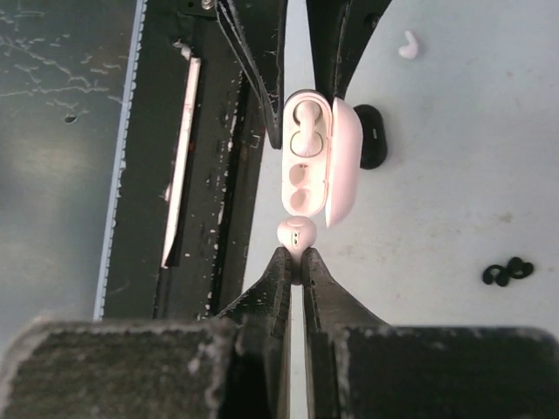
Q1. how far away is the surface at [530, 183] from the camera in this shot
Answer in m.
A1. roughly 0.378 m

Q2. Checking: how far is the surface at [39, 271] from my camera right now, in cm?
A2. roughly 43.9 cm

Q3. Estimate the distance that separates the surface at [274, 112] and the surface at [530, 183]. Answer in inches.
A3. roughly 12.9 in

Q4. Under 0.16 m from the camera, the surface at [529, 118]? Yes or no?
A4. no

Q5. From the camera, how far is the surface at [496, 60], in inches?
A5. roughly 15.0 in

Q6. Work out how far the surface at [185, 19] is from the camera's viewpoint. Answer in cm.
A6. roughly 41.5 cm

